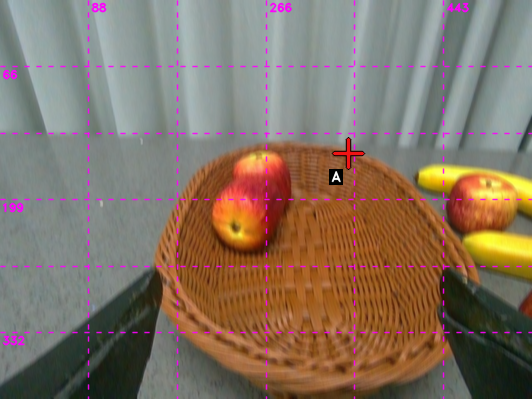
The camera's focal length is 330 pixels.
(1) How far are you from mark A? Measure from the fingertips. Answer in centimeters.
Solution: About 35 centimetres.
